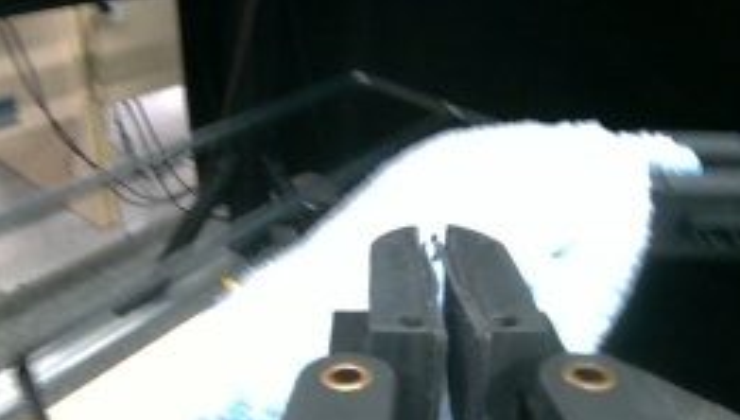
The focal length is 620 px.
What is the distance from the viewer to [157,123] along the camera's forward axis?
173.7 centimetres

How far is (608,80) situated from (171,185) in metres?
1.231

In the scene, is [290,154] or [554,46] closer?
[554,46]

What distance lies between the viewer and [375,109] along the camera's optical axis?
1.319 meters

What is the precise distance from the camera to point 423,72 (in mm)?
1271

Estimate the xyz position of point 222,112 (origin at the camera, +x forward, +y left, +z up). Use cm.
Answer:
(141.3, 33.7, 22.2)

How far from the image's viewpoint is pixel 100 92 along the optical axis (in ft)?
4.602

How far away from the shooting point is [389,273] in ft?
0.288

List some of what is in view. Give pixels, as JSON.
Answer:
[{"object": "sock", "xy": [520, 188]}]

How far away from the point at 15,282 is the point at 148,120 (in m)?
0.562

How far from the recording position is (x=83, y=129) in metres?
1.420

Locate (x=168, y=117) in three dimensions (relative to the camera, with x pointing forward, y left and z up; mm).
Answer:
(1779, 580, 264)

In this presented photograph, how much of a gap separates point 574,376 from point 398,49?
1.269 m

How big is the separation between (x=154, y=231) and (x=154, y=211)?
0.092 metres

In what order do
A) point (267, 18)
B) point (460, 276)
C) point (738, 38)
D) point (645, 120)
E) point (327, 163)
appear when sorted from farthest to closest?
point (327, 163)
point (267, 18)
point (645, 120)
point (738, 38)
point (460, 276)

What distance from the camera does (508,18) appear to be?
112.5 cm

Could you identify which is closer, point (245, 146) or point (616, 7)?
point (616, 7)

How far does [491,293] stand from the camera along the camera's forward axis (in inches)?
3.20
